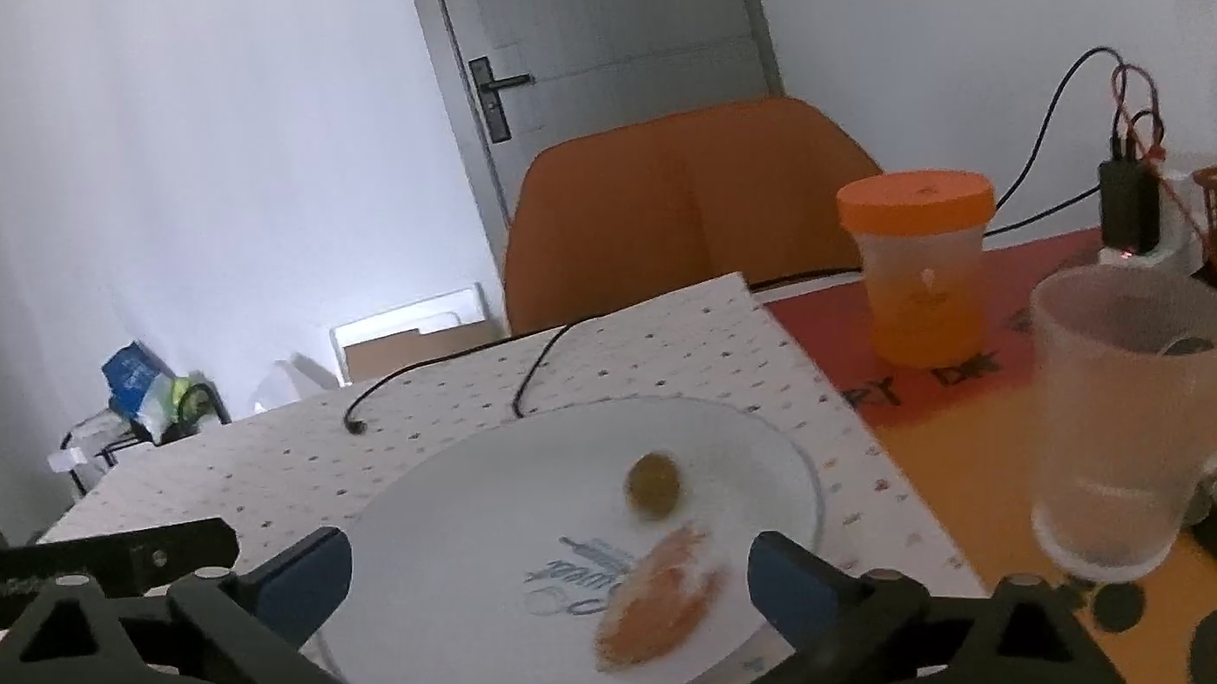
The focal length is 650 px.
> In comparison with the white plate at (472, 612), is the small brownish round fruit at (655, 482) positioned left or right in the photo?
Right.
> On screen, must the small brownish round fruit at (655, 482) move down or up to reach the white plate at (472, 612)?
Down.
> Is the small brownish round fruit at (655, 482) too wide for gripper fingers that max out at 40 mm? Return a boolean.
False
